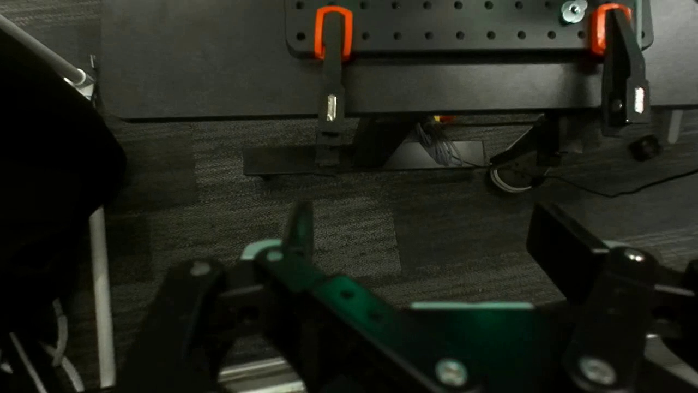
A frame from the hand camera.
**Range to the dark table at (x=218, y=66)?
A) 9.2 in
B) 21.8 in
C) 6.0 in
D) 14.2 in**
D

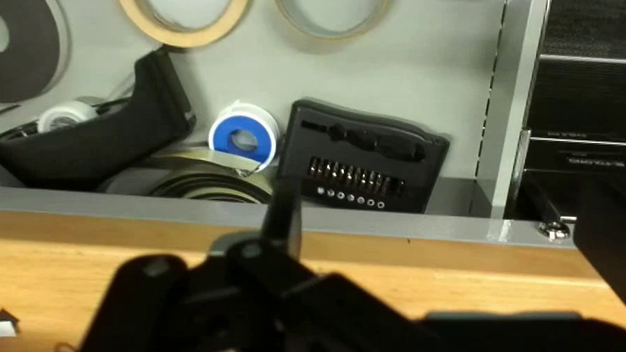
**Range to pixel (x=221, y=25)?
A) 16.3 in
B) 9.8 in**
A

